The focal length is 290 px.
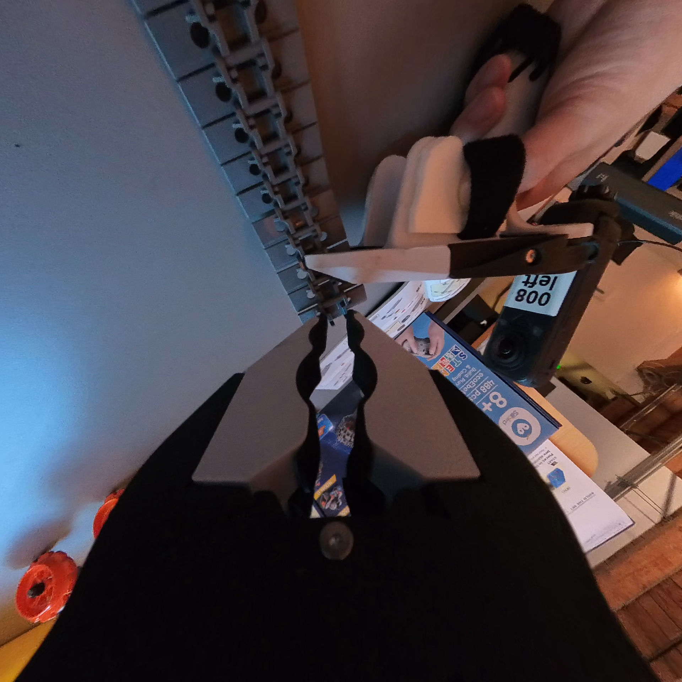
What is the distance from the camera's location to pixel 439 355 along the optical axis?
40.9cm

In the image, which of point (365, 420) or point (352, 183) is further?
point (352, 183)

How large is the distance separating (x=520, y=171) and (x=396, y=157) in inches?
2.34

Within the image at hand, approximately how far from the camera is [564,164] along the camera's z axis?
0.137m

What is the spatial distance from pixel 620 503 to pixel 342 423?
193.01 inches

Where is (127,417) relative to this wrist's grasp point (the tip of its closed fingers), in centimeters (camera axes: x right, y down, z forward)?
(-12.1, 5.7, 1.0)

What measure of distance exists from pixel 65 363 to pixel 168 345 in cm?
3.9

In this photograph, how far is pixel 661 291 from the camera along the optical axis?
404.5cm

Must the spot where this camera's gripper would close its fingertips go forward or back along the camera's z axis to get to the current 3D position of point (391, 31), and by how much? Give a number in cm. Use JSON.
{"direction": "back", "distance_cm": 4.6}

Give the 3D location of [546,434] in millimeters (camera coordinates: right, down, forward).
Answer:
(251, 115, 350)

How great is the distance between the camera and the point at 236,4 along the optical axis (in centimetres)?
6.8

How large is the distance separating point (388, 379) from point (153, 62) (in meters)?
0.107

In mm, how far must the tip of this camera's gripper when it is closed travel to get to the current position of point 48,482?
185

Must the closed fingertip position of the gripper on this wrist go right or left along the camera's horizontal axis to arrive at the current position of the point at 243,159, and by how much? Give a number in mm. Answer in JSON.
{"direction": "left", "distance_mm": 31}

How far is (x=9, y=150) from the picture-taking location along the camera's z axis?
0.225 feet

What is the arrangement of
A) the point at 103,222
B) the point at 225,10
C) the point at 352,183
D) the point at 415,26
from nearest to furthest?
the point at 225,10 < the point at 103,222 < the point at 415,26 < the point at 352,183

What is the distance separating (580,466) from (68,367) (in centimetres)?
61.8

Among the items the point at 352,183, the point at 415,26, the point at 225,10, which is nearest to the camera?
the point at 225,10

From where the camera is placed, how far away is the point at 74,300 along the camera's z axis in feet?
0.334

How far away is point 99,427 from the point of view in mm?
156

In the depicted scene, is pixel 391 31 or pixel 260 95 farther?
pixel 391 31

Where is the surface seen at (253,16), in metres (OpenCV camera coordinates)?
(-0.021, -0.078, 0.069)

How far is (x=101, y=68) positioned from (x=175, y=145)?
22 mm

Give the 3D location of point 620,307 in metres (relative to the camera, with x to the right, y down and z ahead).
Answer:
(4.231, -0.503, 4.333)

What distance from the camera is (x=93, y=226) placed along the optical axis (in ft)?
0.296

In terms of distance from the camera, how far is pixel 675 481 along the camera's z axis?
3295 millimetres

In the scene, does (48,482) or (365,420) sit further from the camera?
(48,482)
